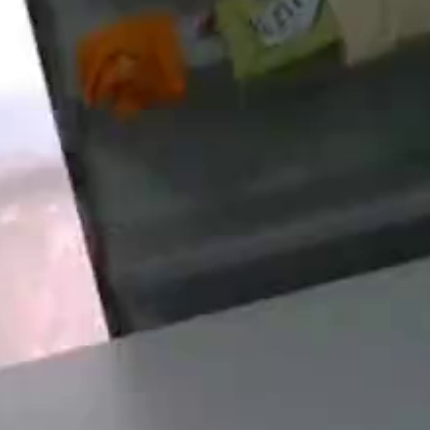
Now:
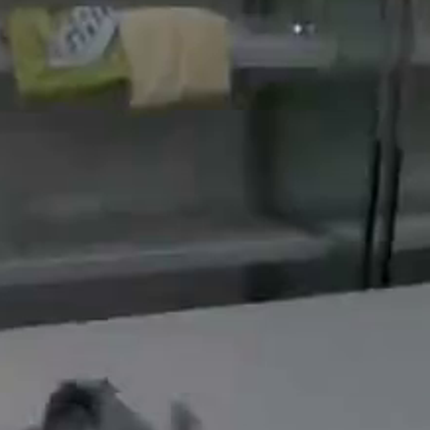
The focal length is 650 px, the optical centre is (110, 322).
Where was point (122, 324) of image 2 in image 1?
[419, 268]
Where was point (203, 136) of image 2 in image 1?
[406, 81]
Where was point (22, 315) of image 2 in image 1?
[246, 291]
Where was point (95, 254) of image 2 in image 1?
[323, 218]
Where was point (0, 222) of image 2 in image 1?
[214, 206]
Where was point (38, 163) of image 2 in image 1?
[242, 143]
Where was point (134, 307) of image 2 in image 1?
[355, 267]
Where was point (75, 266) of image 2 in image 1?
[308, 232]
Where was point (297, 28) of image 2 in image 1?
out of view
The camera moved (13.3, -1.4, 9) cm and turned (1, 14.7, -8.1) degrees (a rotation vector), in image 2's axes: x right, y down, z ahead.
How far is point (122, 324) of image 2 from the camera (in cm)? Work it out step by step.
Match in image 1: (419, 268)
Lens distortion: small
Without the rotation = (419, 268) rotated by (-1, -14.7, 8.1) degrees = (237, 313)
Disparity in x = 237 - 122 = 115 px
Pixels from centre = 237 - 110 = 127 px
Depth = (focal length · move right - pixels from centre · move ahead) / disparity = (650 · 13.3 - 127 · 9) / 115 = (8645 - 1143) / 115 = 7502 / 115 = 65.2 cm
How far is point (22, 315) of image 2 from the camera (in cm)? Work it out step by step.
Match in image 1: (246, 291)
Lens distortion: small
Without the rotation = (246, 291) rotated by (-1, -14.7, 8.1) degrees = (80, 310)
Disparity in x = 80 - 22 = 58 px
Pixels from centre = 80 - 110 = -30 px
Depth = (focal length · move right - pixels from centre · move ahead) / disparity = (650 · 13.3 - (-30) · 9) / 58 = (8645 - (-270)) / 58 = 8915 / 58 = 153.7 cm
